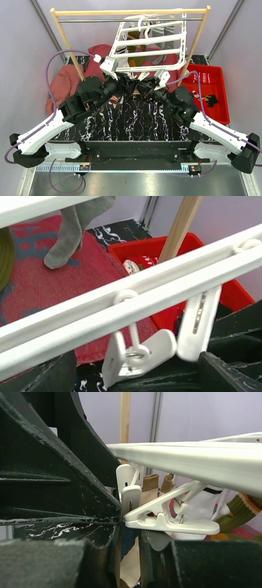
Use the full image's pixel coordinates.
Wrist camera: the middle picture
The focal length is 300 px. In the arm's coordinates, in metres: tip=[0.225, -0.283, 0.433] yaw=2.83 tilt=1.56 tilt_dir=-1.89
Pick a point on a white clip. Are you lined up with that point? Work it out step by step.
White clip: pixel (141, 355)
Where the gripper would land if it went straight down: (132, 364)
Gap right in the image ≈ 0.004 m
Gap up in the image ≈ 0.005 m
Image right, in the arm's axes = (cos(yaw), sin(yaw)) = (cos(2.83), sin(2.83)) = (-0.952, 0.307)
Image up, in the arm's axes = (-sin(yaw), cos(yaw)) = (-0.307, -0.952)
Move = gap right · image right + gap up · image up = 0.004 · (-0.952, 0.307) + 0.005 · (-0.307, -0.952) = (-0.005, -0.004) m
New position = tip + move = (0.225, -0.283) + (-0.005, -0.004) = (0.220, -0.287) m
Distance to move = √((-0.005)² + (-0.004)²) = 0.006 m
Lined up (within 0.02 m)? 0.006 < 0.02, so yes
